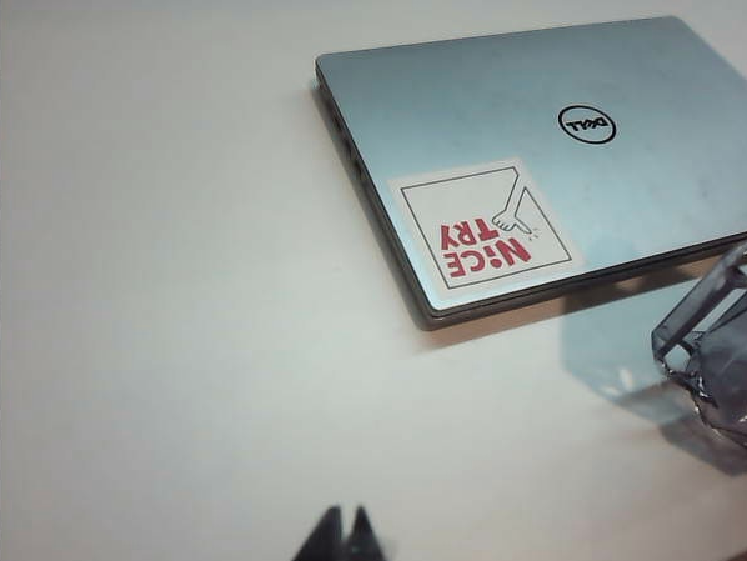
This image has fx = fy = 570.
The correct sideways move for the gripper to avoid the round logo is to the left.
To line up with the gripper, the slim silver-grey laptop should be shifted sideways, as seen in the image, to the left.
